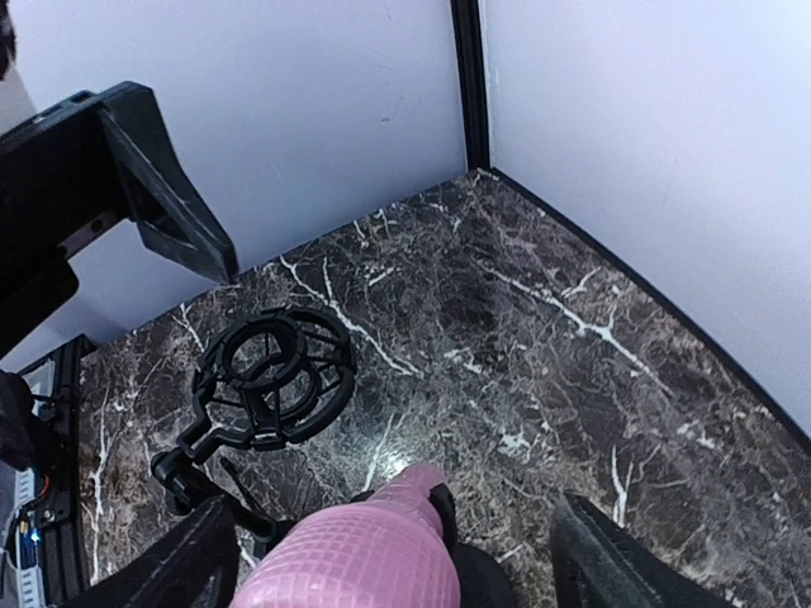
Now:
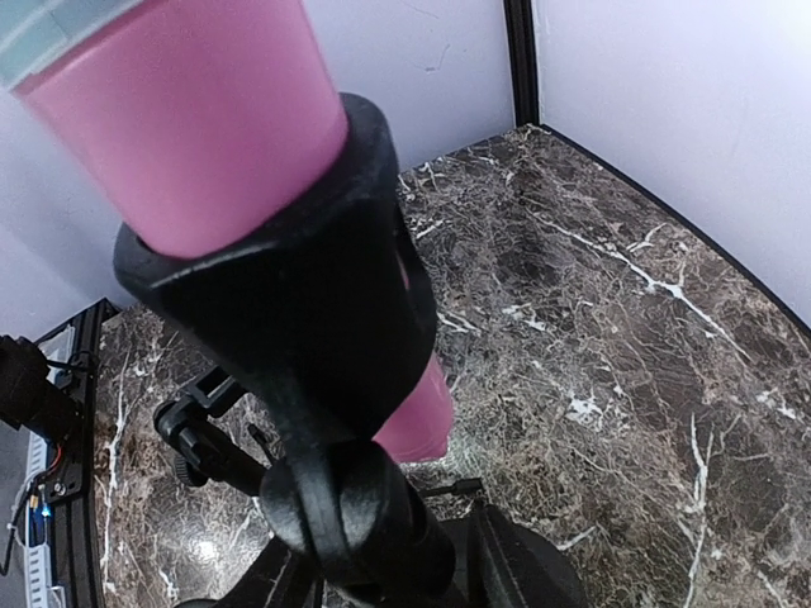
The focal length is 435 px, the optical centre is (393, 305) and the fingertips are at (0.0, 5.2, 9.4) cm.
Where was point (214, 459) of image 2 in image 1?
[200, 496]
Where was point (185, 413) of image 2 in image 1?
[176, 462]
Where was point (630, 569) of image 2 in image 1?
[554, 582]
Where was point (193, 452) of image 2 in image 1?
[184, 493]
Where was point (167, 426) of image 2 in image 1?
[163, 472]
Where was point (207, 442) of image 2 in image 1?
[194, 485]
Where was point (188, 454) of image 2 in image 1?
[180, 494]
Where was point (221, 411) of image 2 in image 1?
[203, 459]
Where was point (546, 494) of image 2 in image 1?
[479, 517]
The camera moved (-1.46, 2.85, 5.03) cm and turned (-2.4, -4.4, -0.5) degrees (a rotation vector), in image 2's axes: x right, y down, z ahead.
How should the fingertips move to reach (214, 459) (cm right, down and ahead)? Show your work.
Same point in image 1: (200, 496)
Lens distortion: too large to triangulate
Depth ≈ 14.8 cm
Right of the camera ≈ -6.8 cm
Down from the camera ≈ 5.8 cm
Offset = (right, down, depth) − fingertips = (-6.8, 5.8, 14.8) − (0.0, 5.2, 9.4) = (-6.8, 0.6, 5.4) cm
Is that point where the fingertips would close? no
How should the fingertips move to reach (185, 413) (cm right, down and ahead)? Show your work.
Same point in image 1: (176, 462)
Lens distortion: too large to triangulate
Depth ≈ 15.4 cm
Right of the camera ≈ -8.2 cm
Down from the camera ≈ 4.2 cm
Offset = (right, down, depth) − fingertips = (-8.2, 4.2, 15.4) − (0.0, 5.2, 9.4) = (-8.2, -1.0, 6.0) cm
Is that point where the fingertips would close? no
